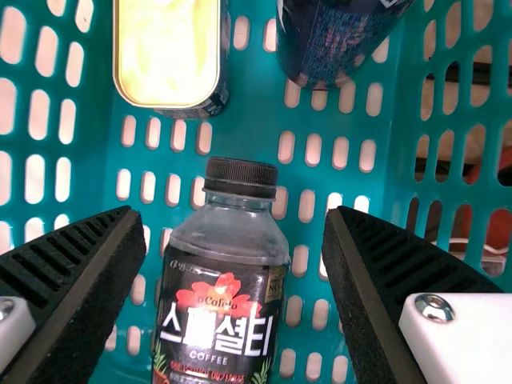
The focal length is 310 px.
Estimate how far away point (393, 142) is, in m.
0.200
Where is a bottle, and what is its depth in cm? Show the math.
Location: (220, 308)
Endpoints: (162, 267), (284, 282)
Apparent span = √((284 − 162)² + (282 − 267)²) = 123 px
True span ≈ 6.0 cm
Depth = focal length × true span ÷ apparent span = 310 × 6.0 ÷ 123 = 15.1 cm
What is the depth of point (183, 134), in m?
0.213
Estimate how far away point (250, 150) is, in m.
0.210
